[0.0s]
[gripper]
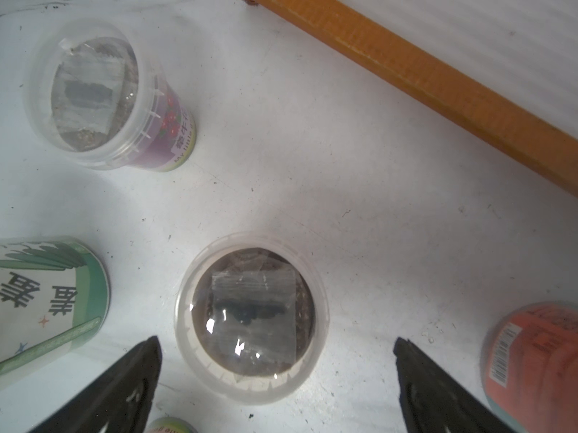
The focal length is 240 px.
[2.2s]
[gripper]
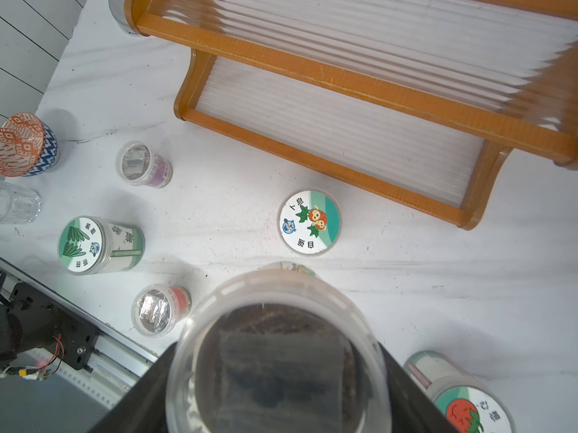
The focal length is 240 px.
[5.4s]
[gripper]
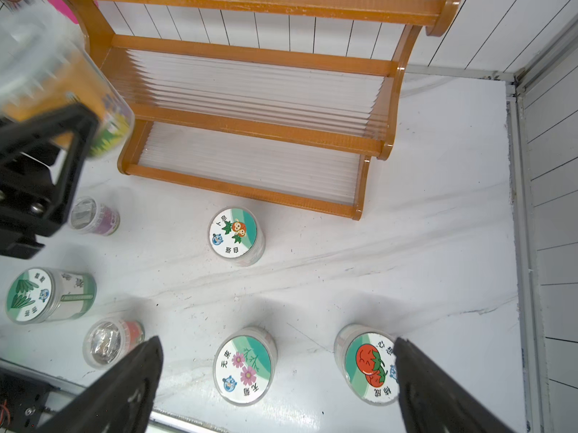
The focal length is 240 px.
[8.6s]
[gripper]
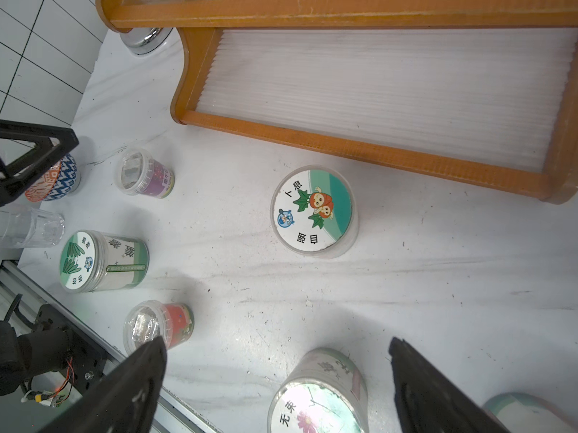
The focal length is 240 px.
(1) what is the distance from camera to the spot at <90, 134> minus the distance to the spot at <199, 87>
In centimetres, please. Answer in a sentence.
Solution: The spot at <90, 134> is farther from the camera than the spot at <199, 87> by 8.8 cm.
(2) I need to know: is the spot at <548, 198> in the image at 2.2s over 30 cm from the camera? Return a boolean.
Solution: True
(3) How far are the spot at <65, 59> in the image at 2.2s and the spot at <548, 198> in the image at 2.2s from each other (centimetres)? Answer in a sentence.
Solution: The straight-line distance between the spot at <65, 59> in the image at 2.2s and the spot at <548, 198> in the image at 2.2s is 90.1 cm.
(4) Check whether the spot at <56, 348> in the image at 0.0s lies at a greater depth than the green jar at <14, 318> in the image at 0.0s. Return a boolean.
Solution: True
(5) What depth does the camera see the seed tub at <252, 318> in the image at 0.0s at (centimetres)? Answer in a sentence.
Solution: The seed tub at <252, 318> in the image at 0.0s appears at a camera distance of 10.7 cm.
